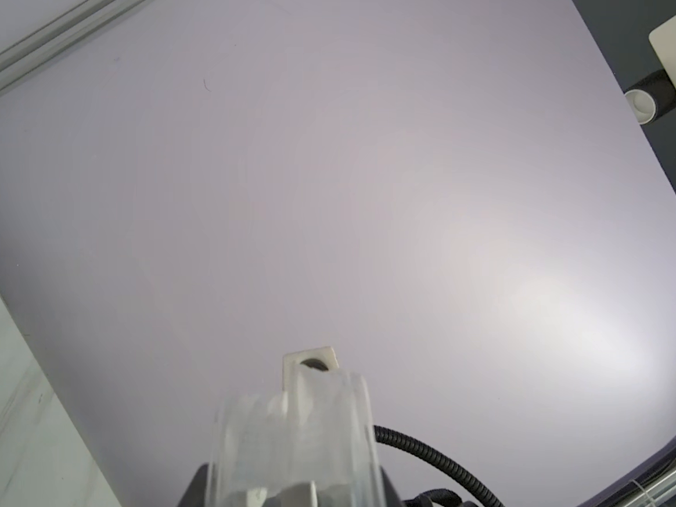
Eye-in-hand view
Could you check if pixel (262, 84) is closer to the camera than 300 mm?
No.

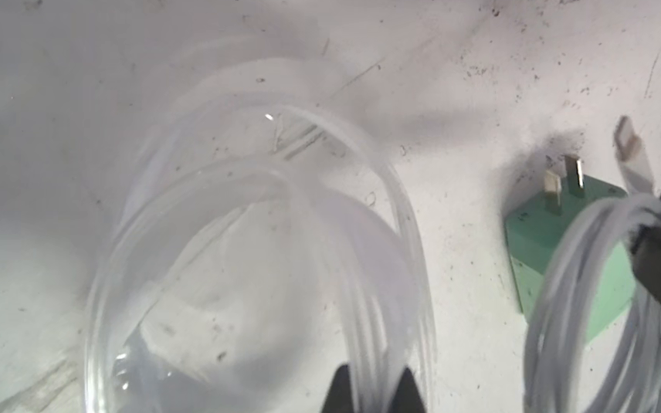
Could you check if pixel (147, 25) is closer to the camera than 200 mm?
Yes.

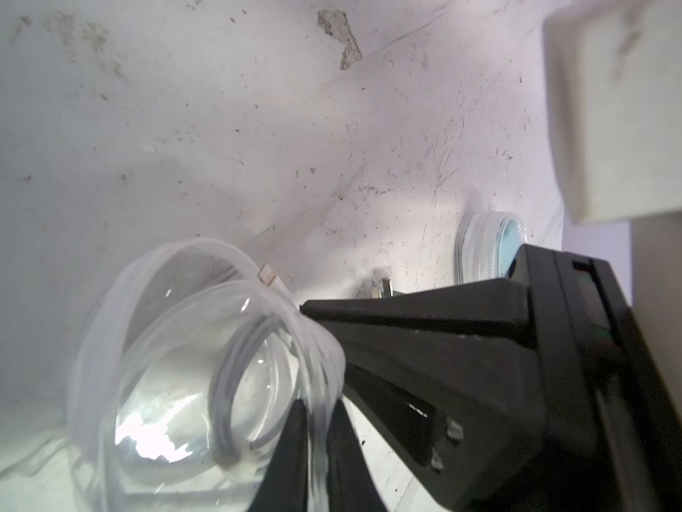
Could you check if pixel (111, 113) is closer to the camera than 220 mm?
Yes.

